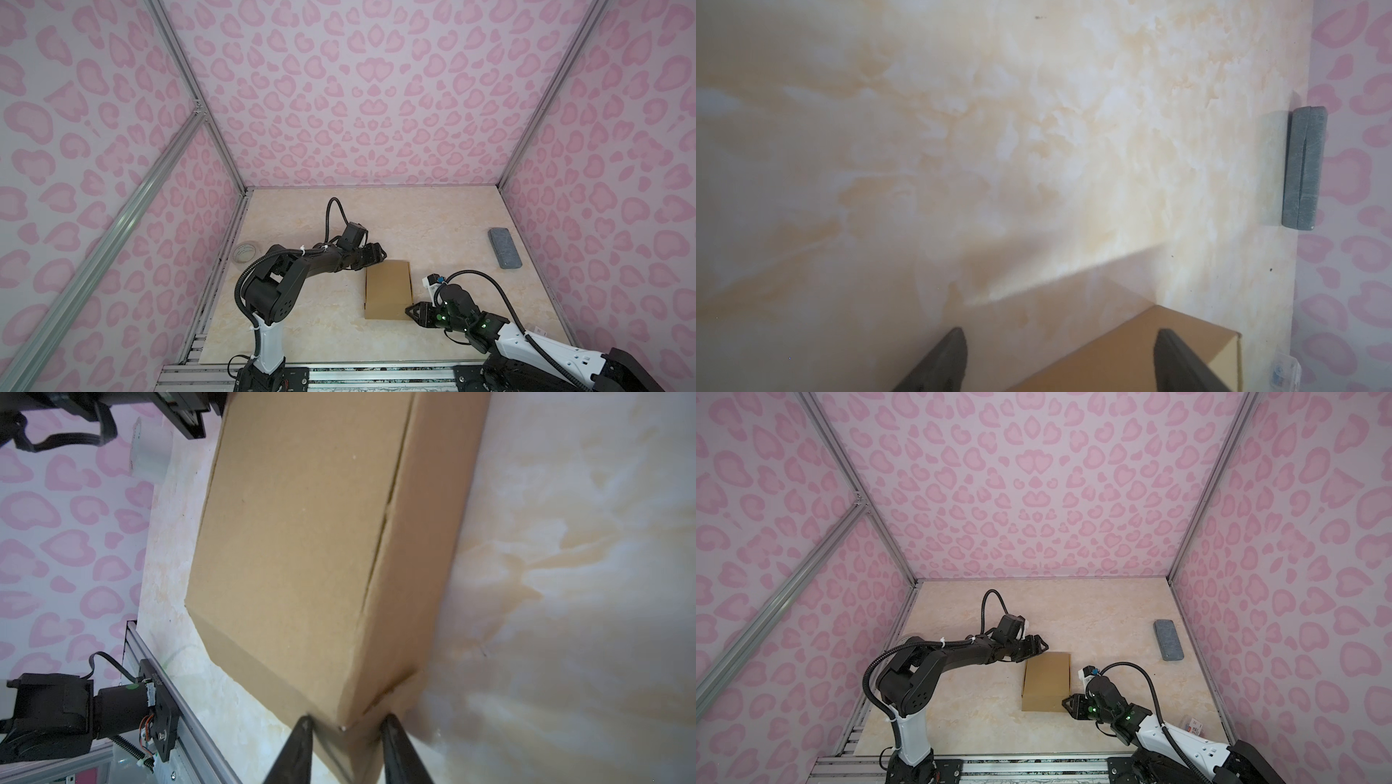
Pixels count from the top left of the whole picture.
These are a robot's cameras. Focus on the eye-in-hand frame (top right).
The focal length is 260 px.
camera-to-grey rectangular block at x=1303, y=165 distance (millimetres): 361
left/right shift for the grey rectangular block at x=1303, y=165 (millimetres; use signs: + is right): 345
